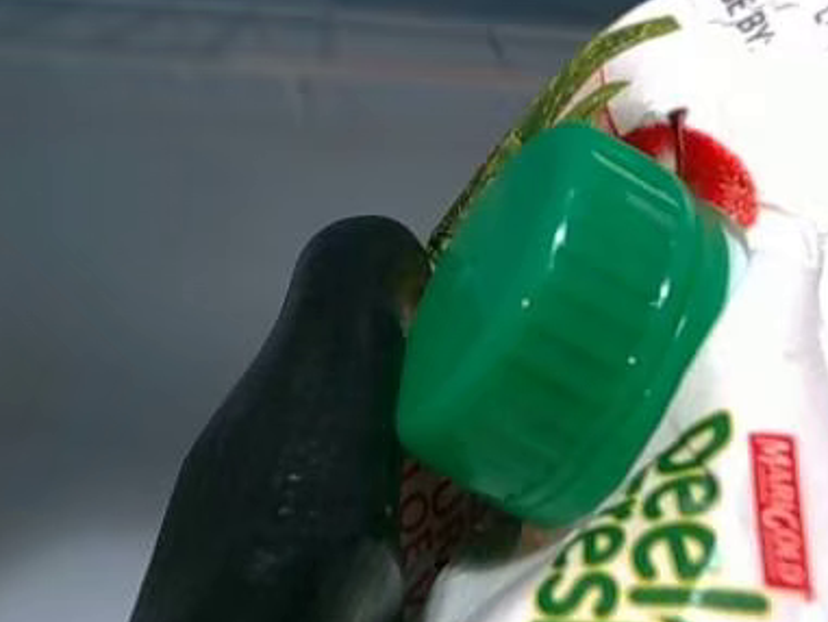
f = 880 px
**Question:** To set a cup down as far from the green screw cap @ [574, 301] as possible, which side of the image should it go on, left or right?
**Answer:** left

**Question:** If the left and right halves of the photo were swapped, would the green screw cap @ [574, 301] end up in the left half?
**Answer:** yes

